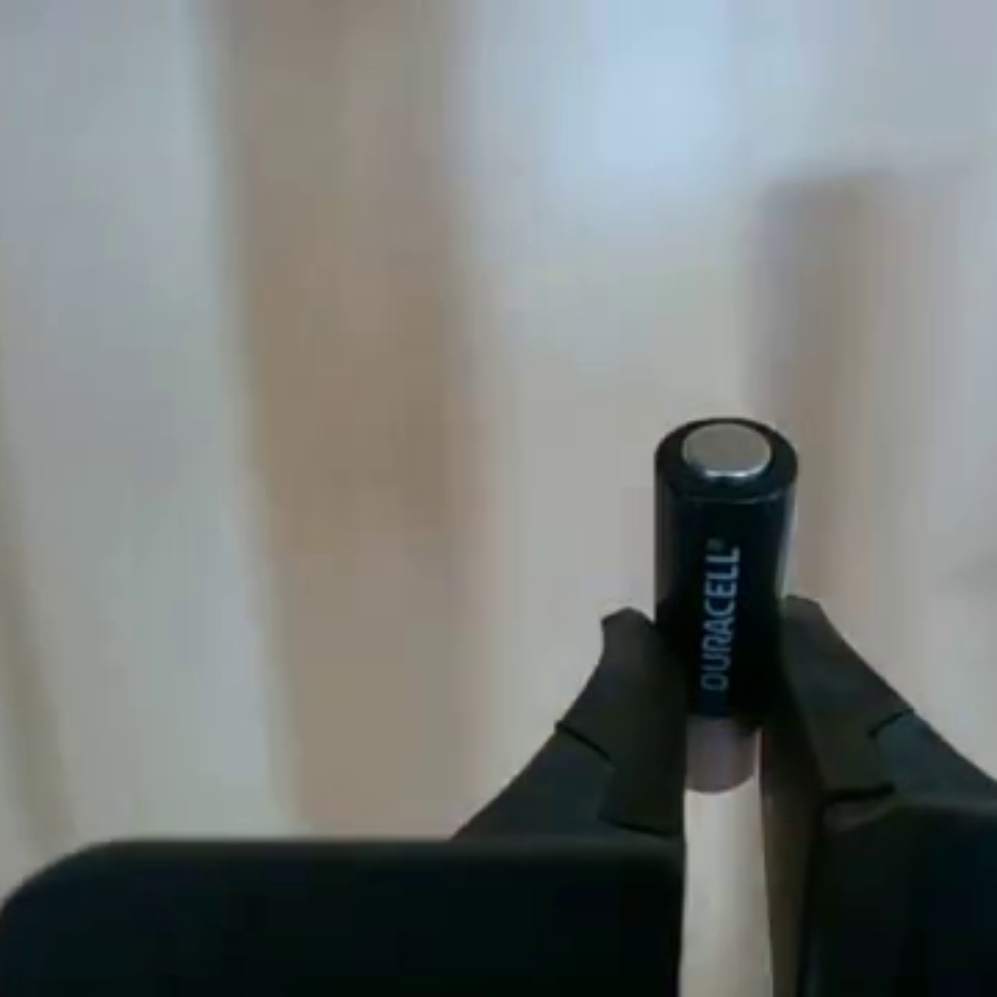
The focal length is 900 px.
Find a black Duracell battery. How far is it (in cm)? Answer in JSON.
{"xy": [726, 461], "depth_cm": 8.4}
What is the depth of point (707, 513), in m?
0.082
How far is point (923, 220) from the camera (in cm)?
16.3
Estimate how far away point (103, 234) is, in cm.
13.5
